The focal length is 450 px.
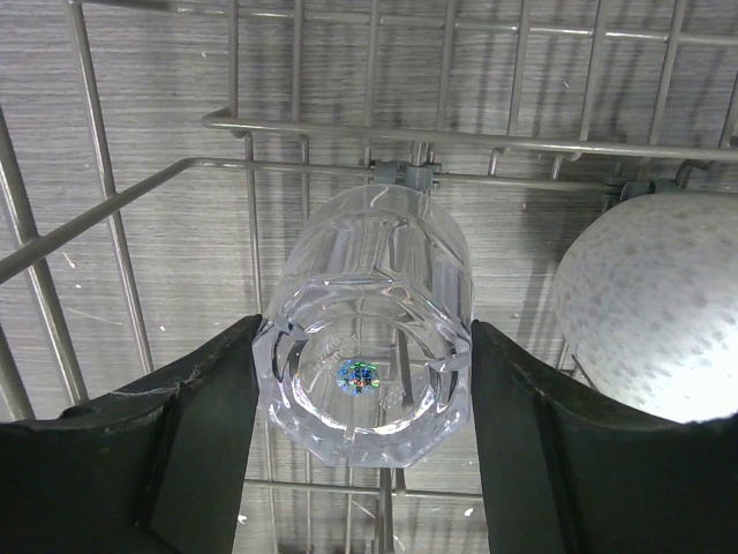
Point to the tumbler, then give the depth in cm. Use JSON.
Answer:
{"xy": [369, 335], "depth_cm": 13.3}

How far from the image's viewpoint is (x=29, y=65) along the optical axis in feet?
0.724

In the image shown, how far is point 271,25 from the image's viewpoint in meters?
0.210

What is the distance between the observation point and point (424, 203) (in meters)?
0.176

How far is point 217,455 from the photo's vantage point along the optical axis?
10.1 centimetres

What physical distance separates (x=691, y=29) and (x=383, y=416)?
0.224m

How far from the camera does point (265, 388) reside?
0.138 m

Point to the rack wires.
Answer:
(461, 136)

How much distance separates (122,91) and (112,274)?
4.25 inches

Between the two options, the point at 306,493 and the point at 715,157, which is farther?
the point at 306,493

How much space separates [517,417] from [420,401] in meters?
0.047

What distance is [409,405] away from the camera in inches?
5.41

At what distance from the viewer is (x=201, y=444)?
0.298 feet

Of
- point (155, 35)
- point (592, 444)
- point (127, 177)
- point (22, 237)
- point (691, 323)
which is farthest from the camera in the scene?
point (127, 177)

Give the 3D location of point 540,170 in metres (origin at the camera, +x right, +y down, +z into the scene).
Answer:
(0.091, -0.058, 0.239)

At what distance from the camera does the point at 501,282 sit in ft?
0.884

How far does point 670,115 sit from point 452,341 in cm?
18.7

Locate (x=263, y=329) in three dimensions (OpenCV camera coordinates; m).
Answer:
(-0.031, 0.015, 0.132)
